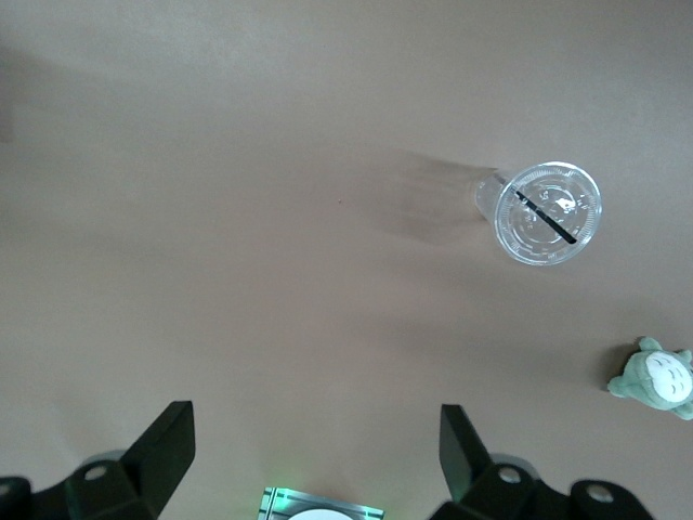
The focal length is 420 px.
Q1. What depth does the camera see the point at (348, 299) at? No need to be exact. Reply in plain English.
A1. From the lens, the point at (348, 299) is about 57 cm away.

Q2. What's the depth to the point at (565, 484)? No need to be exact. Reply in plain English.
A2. The depth of the point at (565, 484) is 65 cm.

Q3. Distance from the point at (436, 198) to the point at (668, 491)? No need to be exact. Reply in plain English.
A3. The distance of the point at (668, 491) from the point at (436, 198) is about 60 cm.

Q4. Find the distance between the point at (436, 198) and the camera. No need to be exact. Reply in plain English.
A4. The point at (436, 198) is at a depth of 53 cm.

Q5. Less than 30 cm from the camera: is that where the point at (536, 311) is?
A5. Nope

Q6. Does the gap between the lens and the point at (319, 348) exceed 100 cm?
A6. Nope

